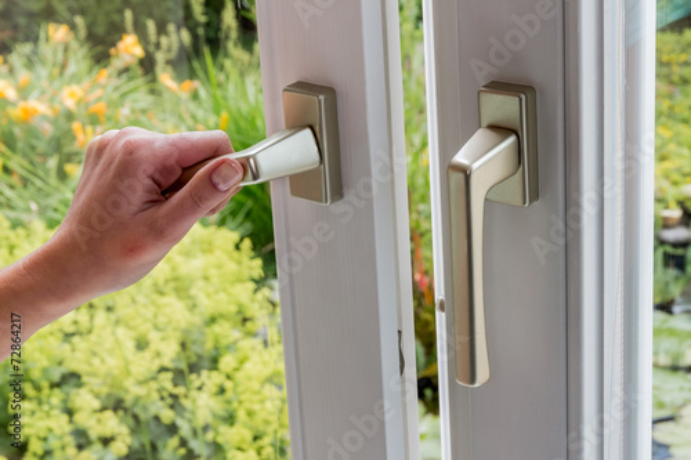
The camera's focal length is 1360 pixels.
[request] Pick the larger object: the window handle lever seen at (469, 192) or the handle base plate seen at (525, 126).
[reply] window handle lever
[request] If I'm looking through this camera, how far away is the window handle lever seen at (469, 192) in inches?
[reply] 28
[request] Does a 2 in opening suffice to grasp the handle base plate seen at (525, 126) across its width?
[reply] Yes.
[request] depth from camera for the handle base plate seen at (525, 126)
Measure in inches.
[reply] 28
